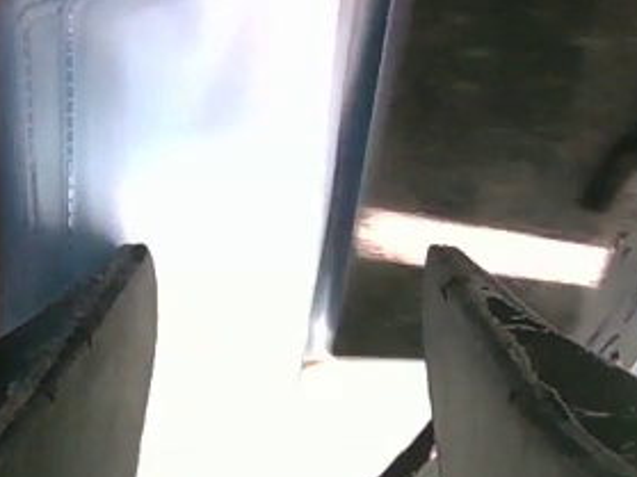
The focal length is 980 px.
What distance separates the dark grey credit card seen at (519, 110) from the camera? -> It's 185 millimeters away.
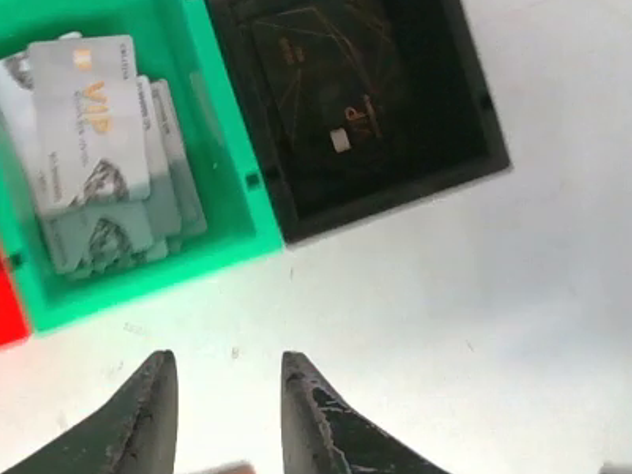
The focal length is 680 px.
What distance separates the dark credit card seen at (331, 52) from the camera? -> It's 381 millimeters away.
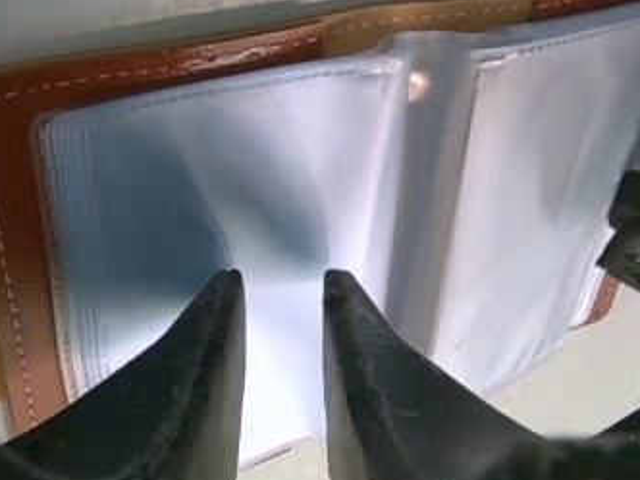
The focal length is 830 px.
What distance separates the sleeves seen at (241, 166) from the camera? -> It's 139 millimeters away.
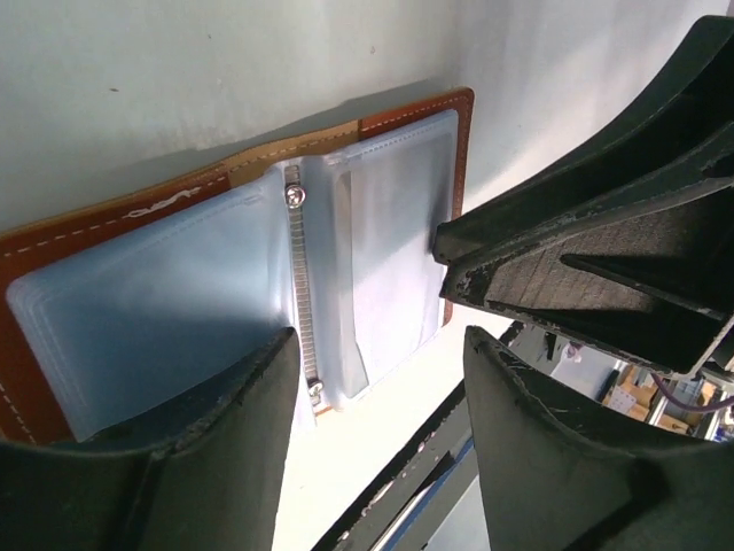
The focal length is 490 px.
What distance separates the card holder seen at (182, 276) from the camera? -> It's 112 millimeters away.
